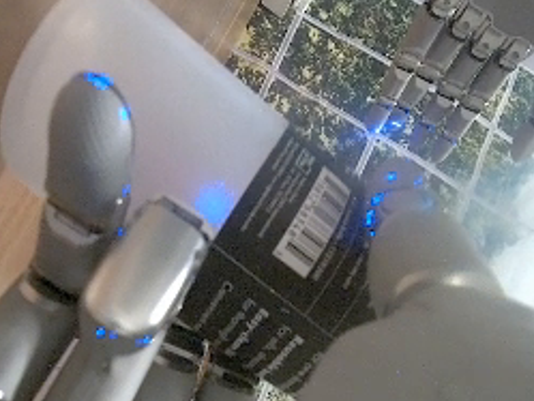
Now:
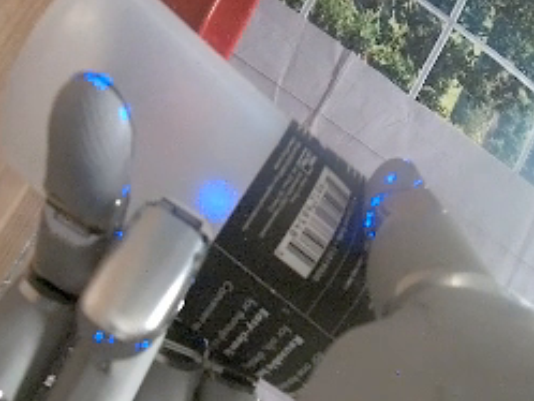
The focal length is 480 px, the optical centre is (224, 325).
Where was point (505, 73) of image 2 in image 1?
[427, 174]
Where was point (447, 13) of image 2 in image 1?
[371, 126]
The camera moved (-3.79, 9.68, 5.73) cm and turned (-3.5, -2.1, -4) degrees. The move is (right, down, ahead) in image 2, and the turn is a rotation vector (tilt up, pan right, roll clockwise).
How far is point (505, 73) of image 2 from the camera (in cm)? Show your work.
In image 1: (427, 174)
Lens distortion: small, but non-square pixels can throw off triangulation
Depth by eye ≈ 75.1 cm
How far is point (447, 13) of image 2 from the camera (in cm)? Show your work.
In image 1: (371, 126)
Lens distortion: small, but non-square pixels can throw off triangulation
Depth by eye ≈ 74.0 cm
